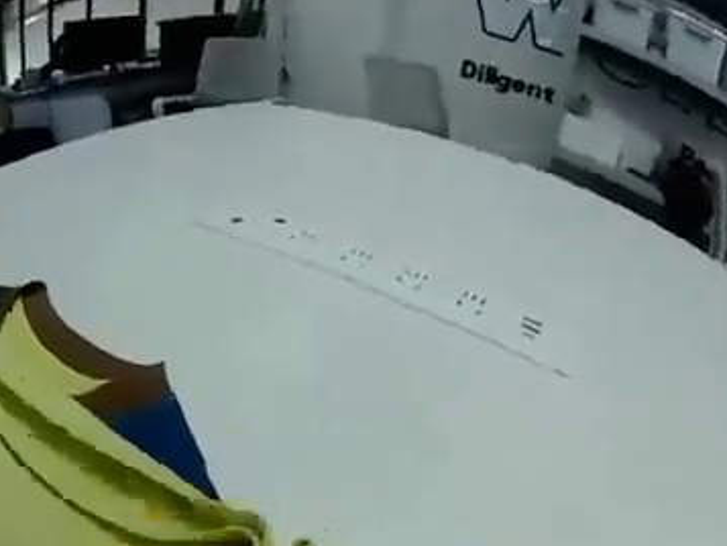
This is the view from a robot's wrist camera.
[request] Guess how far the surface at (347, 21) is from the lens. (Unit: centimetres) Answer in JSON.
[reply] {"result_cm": 205.9}
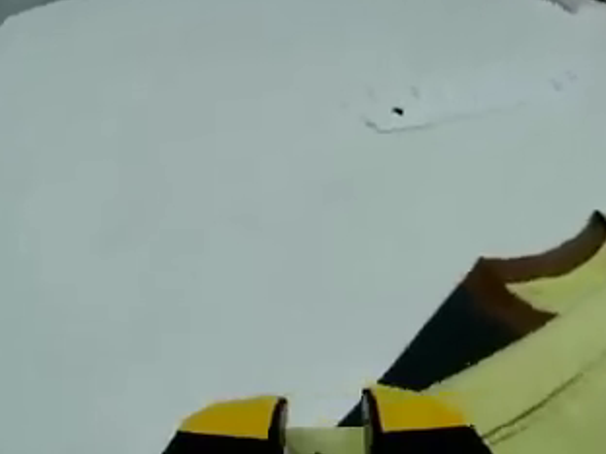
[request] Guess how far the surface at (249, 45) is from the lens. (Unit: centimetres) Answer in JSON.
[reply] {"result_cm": 39.7}
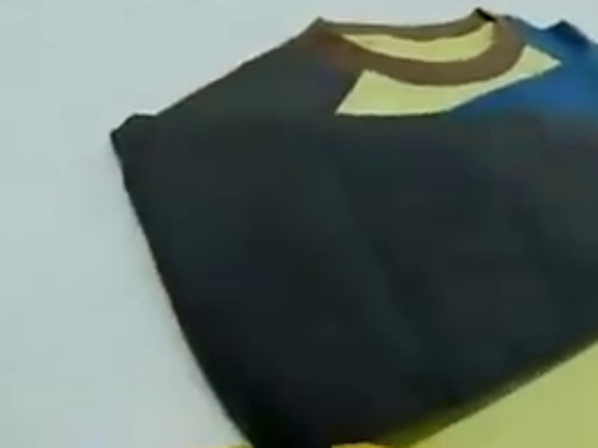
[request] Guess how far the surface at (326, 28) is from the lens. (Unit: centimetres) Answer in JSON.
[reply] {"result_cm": 25.8}
